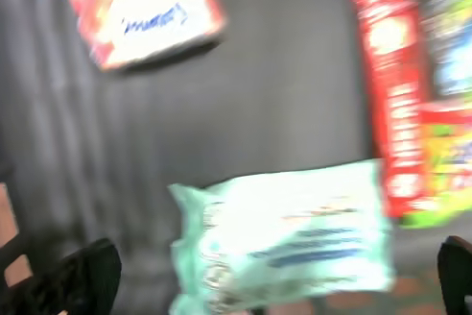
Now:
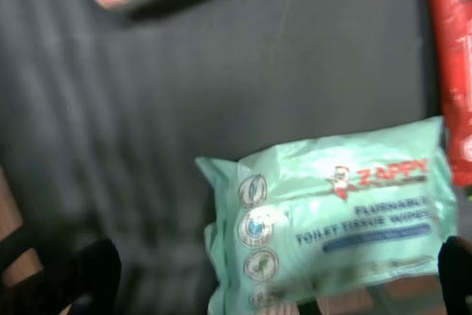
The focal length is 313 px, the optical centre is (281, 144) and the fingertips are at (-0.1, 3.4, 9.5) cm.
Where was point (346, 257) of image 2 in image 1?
[290, 273]
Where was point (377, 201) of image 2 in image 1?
[318, 227]
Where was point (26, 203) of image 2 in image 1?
[23, 215]
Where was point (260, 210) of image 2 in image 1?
[220, 230]
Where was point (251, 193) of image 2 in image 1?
[214, 216]
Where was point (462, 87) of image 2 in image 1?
[386, 138]
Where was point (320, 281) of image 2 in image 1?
[267, 293]
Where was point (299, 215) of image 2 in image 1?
[252, 236]
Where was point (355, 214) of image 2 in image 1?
[299, 237]
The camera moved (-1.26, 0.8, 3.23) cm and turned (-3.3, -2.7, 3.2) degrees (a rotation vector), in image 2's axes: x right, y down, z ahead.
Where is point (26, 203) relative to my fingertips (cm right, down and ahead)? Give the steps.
Same point in image 1: (23, 215)
Lens distortion: small
With the camera's turn undone = (23, 215) rotated by (3.3, 2.7, -3.2) degrees = (53, 207)
Disparity in x = 53 - 26 = 27 px
Pixels from centre = 53 - 281 = -228 px
Depth = (focal length * move right - pixels from centre * move ahead) / disparity = (313 * (-1.26) - (-228) * 3.23) / 27 = (-394.38 - (-736.44)) / 27 = 342.06 / 27 = 12.7 cm
Right of the camera ~ -10.5 cm
Down from the camera ~ 2.4 cm
From the fingertips = (right, down, depth) - fingertips = (-10.5, 2.4, 12.7) - (-0.1, 3.4, 9.5) = (-10.4, -1.0, 3.2) cm
Is that point where the fingertips would close? no
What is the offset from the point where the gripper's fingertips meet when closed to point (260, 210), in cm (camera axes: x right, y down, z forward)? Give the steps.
Same point in image 1: (220, 230)
Lens distortion: small
With the camera's turn undone = (220, 230) rotated by (3.3, 2.7, -3.2) degrees = (240, 213)
Disparity in x = 240 - 260 = -20 px
Pixels from centre = 240 - 281 = -41 px
Depth = (focal length * move right - pixels from centre * move ahead) / disparity = (313 * (-1.26) - (-41) * 3.23) / (-20) = (-394.38 - (-132.43)) / (-20) = -261.95 / (-20) = 13.1 cm
Right of the camera = (x - centre x) * depth / focal length = (260 - 281) * 13.1 / 313 = -0.9 cm
Down from the camera = (y - centre y) * depth / focal length = (210 - 144) * 13.1 / 313 = 2.8 cm
From the fingertips = (right, down, depth) - fingertips = (-0.9, 2.8, 13.1) - (-0.1, 3.4, 9.5) = (-0.8, -0.6, 3.6) cm
Is that point where the fingertips would close? no
